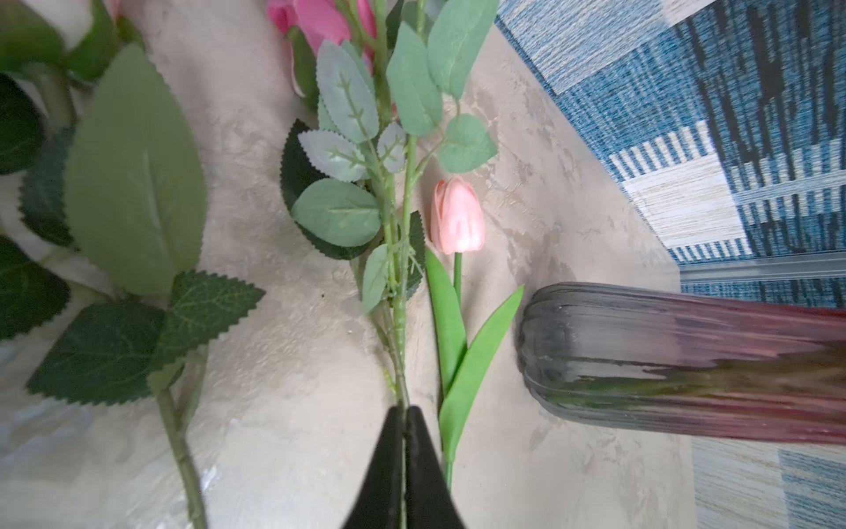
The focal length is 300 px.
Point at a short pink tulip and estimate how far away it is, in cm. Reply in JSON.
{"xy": [456, 232], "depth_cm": 17.4}
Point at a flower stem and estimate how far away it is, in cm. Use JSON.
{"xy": [186, 474], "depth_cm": 10.8}
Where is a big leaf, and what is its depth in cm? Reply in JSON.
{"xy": [133, 171], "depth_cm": 9.0}
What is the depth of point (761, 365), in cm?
14.9
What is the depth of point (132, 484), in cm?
9.9
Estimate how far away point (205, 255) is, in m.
0.120
